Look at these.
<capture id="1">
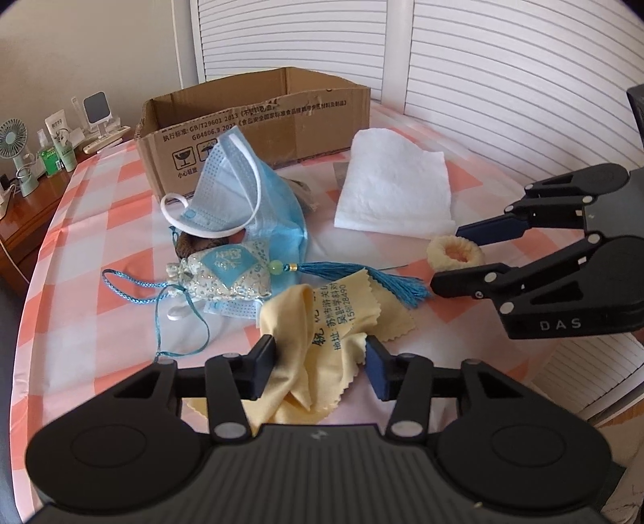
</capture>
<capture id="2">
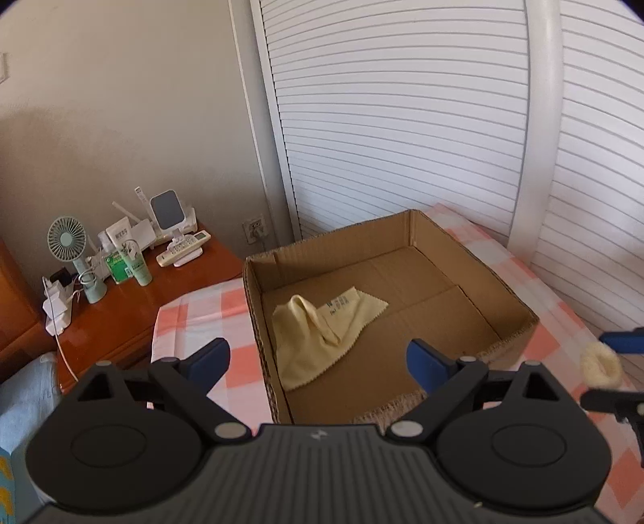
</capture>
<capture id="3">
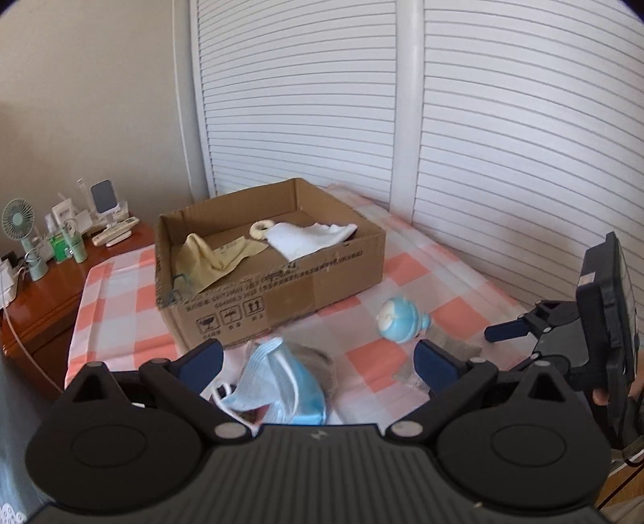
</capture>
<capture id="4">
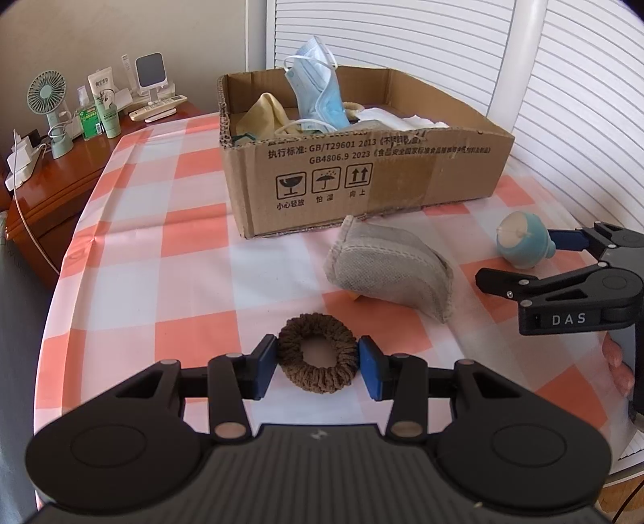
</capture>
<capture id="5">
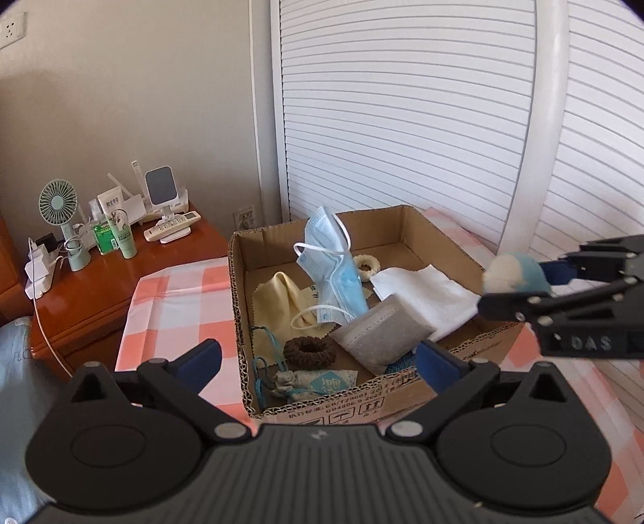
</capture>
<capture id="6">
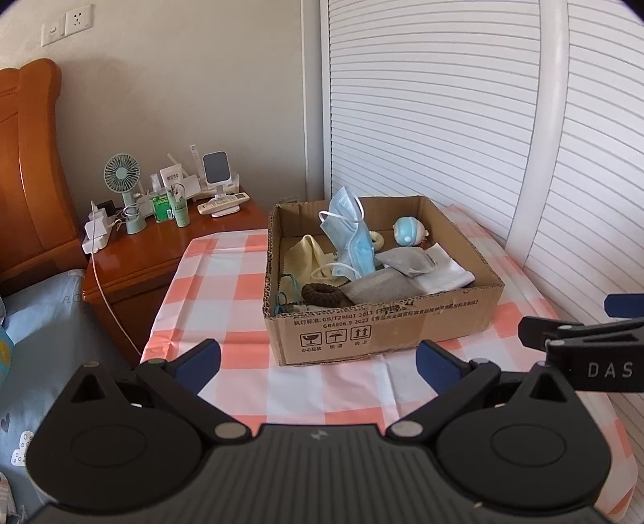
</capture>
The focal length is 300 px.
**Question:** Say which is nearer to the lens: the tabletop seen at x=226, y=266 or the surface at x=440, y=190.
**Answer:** The tabletop seen at x=226, y=266.

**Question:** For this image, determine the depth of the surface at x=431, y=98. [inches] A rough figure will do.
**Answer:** 22 inches.

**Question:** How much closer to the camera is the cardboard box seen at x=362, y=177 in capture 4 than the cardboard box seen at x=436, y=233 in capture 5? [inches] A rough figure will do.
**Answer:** 6 inches.

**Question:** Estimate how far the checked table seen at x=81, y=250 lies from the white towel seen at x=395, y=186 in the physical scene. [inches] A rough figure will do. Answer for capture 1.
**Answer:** 12 inches.

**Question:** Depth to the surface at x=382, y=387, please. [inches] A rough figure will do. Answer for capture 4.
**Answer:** 4 inches.

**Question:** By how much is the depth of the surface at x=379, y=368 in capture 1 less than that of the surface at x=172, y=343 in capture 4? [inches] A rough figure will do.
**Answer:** 2 inches.

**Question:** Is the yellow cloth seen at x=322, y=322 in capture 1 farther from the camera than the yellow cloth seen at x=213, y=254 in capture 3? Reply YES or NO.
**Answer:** NO.

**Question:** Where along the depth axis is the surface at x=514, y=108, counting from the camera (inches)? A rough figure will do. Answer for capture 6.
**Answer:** 15 inches.

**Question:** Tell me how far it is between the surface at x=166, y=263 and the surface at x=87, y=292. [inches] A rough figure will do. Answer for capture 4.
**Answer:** 3 inches.

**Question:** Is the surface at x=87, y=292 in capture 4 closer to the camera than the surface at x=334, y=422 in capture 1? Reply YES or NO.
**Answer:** NO.

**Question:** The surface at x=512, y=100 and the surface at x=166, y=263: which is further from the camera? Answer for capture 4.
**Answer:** The surface at x=512, y=100.

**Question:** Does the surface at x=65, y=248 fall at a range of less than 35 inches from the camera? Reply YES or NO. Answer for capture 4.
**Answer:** YES.

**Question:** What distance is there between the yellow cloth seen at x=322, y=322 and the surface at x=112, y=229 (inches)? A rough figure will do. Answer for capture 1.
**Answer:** 9 inches.

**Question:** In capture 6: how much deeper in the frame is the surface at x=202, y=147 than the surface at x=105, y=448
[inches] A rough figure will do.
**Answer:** 32 inches.

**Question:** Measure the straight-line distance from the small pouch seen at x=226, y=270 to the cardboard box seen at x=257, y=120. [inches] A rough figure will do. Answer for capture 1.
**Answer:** 7 inches.

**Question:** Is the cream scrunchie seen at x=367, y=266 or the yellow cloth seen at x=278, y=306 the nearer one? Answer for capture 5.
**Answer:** The yellow cloth.

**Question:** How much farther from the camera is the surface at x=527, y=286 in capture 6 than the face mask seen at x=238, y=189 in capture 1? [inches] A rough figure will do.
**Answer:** 9 inches.

